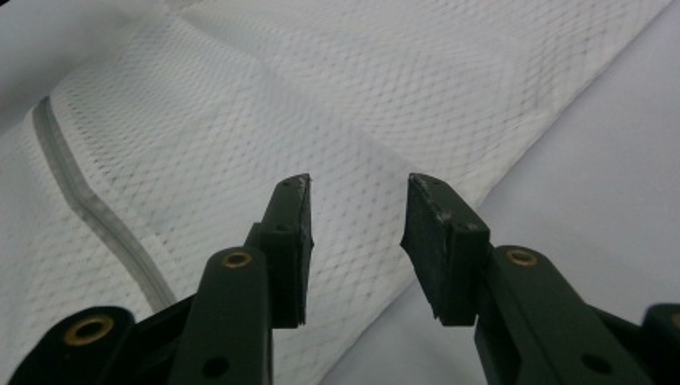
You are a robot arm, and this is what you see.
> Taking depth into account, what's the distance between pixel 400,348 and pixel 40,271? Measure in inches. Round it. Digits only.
7
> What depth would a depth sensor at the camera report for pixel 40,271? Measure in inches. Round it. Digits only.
7
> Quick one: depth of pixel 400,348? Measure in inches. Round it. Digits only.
5
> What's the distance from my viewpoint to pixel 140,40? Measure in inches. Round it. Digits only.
11
